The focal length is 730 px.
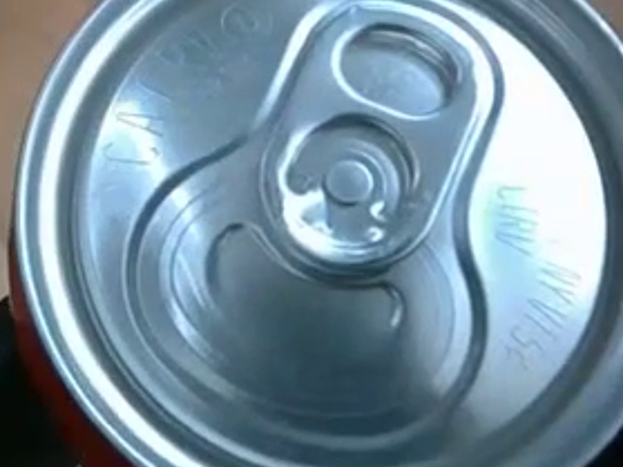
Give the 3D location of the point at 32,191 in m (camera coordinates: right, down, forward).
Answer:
(-0.023, -0.004, 0.059)

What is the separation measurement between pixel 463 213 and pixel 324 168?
1.3 cm

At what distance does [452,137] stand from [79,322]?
0.117ft

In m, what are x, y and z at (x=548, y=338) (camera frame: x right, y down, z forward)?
(0.020, 0.009, 0.063)

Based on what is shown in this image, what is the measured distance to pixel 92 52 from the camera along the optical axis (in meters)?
0.063

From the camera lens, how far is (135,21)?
64 millimetres

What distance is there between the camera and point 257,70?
2.55 inches

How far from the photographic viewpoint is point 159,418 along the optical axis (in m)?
0.057

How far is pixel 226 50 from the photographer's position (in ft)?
0.213

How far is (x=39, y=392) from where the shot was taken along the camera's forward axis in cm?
7.3

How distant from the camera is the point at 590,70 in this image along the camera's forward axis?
0.070 metres

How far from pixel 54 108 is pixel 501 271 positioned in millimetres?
41

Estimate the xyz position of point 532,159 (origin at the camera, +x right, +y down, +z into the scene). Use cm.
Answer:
(2.0, -0.7, 6.7)

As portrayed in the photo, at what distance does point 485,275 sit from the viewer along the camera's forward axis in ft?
0.208

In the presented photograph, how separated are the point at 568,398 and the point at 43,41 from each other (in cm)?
17.5

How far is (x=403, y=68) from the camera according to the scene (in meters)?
0.068

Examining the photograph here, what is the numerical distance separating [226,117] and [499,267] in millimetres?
27
